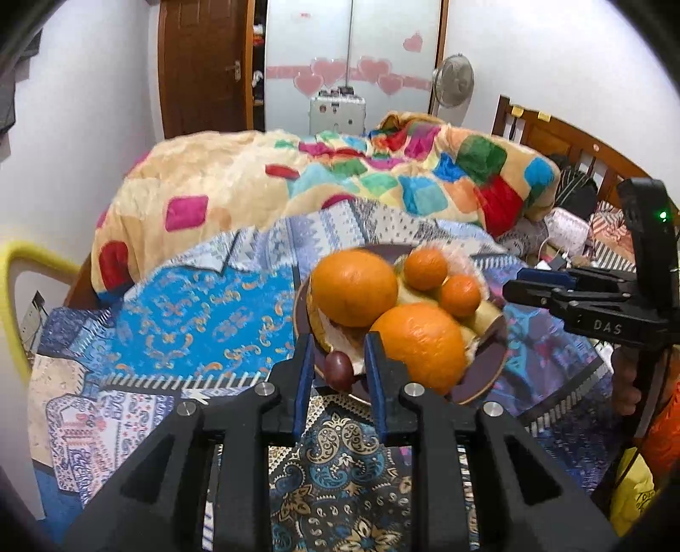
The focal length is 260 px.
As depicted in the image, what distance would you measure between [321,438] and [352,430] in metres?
0.023

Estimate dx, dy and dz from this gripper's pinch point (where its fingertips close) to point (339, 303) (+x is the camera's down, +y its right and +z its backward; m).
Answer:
(-0.015, -0.001, -0.040)

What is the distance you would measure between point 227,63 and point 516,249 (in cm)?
258.6

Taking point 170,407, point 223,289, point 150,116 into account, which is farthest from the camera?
point 150,116

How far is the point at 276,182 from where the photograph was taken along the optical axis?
50.7 centimetres

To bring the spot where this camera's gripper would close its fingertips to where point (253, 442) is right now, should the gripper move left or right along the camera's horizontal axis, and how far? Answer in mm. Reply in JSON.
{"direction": "left", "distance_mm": 22}

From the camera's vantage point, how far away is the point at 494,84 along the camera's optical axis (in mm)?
1181

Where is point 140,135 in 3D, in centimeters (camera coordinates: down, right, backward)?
(-120.7, -174.4, -152.4)

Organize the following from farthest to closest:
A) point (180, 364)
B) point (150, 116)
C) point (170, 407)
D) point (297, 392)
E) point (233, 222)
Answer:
1. point (150, 116)
2. point (233, 222)
3. point (180, 364)
4. point (170, 407)
5. point (297, 392)

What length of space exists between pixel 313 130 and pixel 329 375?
1681mm

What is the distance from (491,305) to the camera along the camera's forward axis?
0.196 meters

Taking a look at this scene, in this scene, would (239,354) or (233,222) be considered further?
(233,222)

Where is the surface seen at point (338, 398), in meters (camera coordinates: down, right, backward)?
(0.092, -0.002, -0.179)

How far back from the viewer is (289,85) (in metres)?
1.519

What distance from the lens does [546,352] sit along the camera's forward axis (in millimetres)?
202

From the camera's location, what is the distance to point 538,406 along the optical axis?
0.157 meters

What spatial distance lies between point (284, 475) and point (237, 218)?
41.4 cm

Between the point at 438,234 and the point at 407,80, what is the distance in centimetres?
199.6

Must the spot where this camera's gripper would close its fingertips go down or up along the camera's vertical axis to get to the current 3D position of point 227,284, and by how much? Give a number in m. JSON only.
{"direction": "up", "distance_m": 0.023}

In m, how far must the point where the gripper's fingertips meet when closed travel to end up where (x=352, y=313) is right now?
0.043

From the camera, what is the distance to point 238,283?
0.837 feet

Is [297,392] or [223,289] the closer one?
[297,392]

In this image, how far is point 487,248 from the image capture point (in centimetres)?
32.1

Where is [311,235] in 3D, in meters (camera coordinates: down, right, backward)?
(-0.063, -0.048, -0.423)

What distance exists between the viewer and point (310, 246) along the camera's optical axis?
417mm

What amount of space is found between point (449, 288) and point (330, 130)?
63.80 inches

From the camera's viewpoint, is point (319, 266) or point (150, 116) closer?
point (319, 266)
